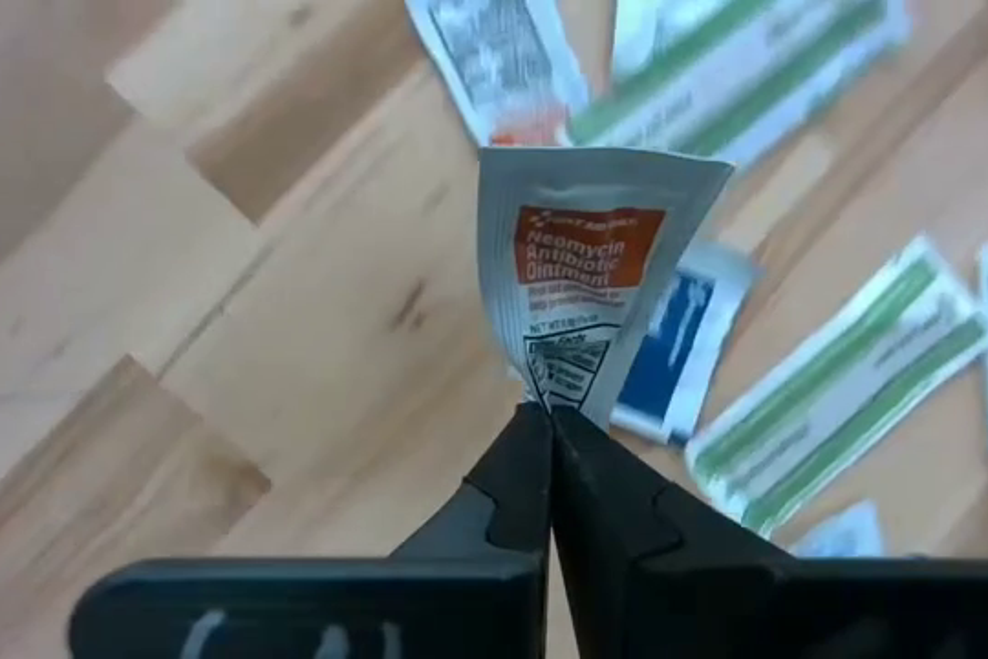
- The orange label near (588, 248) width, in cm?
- 1.3 cm
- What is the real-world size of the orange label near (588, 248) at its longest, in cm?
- 2.4 cm
